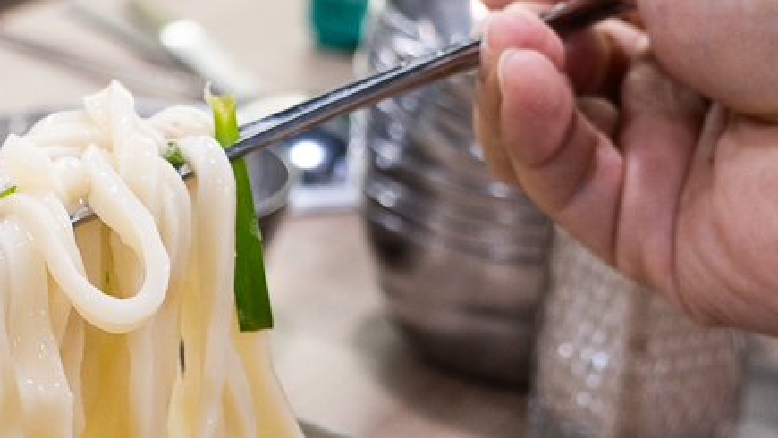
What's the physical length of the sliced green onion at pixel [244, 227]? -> The true length of the sliced green onion at pixel [244, 227], not its pixel size, is 48 millimetres.
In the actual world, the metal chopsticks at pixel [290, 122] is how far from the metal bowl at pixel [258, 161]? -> Between the metal chopsticks at pixel [290, 122] and the metal bowl at pixel [258, 161], the distance is 198 millimetres.
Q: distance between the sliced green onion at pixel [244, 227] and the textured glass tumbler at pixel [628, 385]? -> distance from the sliced green onion at pixel [244, 227] to the textured glass tumbler at pixel [628, 385] is roughly 159 millimetres
